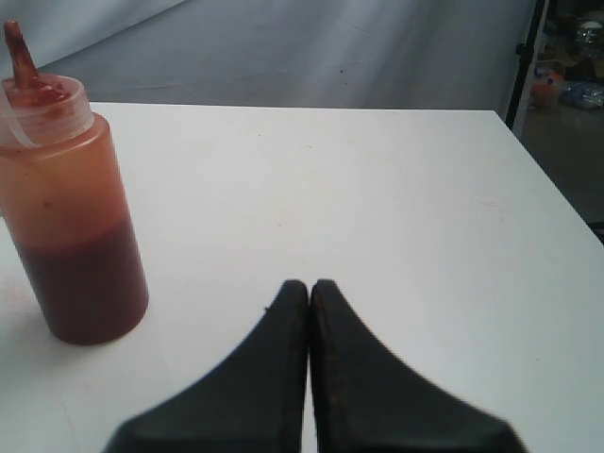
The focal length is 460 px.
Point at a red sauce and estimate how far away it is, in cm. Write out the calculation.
Pixel: (86, 283)
Edge pixels: (25, 42), (96, 344)
Size in the image = sqrt((96 - 25)^2 + (344 - 42)^2) = 310 px
True size: about 21.1 cm
Depth = focal length * true size / size in the image = 460 * 21.1 / 310 = 31.3 cm
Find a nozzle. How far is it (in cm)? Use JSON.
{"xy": [14, 42], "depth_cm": 24.4}
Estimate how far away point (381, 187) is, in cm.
54.3
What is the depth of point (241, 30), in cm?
121.0
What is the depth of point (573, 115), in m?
3.365
